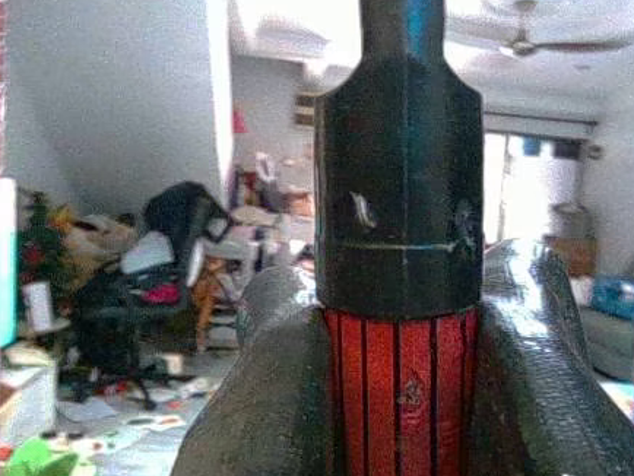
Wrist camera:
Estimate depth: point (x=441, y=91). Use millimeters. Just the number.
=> 69
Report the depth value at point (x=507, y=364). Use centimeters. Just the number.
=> 6.7
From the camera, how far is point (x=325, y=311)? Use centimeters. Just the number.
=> 8.0
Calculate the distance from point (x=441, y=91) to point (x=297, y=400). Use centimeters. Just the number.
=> 3.9
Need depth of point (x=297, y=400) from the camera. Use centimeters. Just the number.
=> 6.5
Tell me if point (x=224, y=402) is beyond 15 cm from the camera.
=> no
